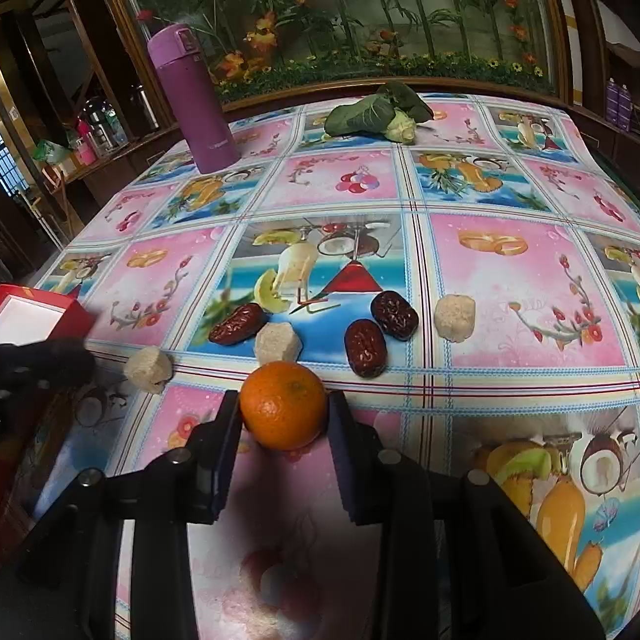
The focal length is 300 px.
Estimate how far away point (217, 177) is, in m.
0.350
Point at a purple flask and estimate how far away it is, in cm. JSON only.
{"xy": [193, 99], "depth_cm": 29.0}
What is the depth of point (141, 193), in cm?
39.9
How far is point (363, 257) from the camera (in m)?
0.182
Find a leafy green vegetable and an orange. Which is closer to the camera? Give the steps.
Leafy green vegetable: pixel (376, 116), depth: about 28.5 cm
Orange: pixel (284, 411), depth: about 10.3 cm
Compare the depths: 10.3 < 28.5
Closer to the camera: orange
